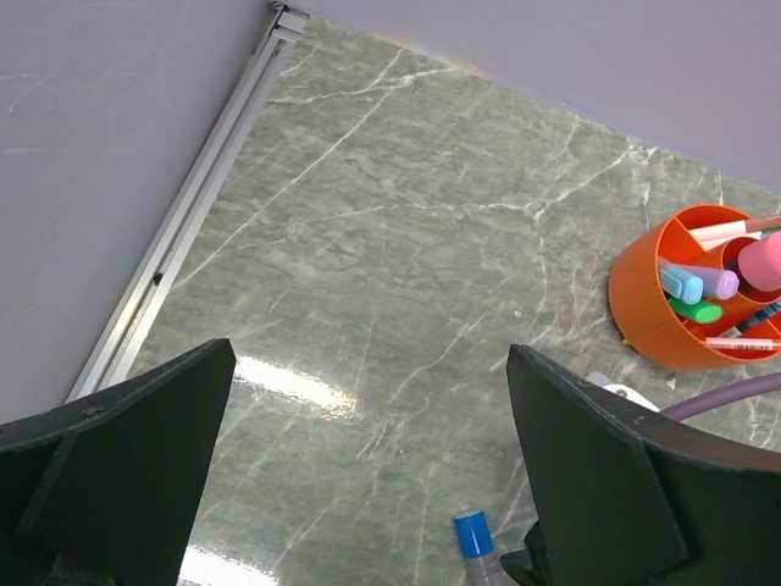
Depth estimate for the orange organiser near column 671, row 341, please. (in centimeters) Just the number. 42.2
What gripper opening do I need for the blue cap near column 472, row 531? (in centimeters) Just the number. 2.6
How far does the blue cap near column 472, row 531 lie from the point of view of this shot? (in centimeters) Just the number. 39.1
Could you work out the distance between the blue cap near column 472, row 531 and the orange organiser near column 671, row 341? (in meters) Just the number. 0.241
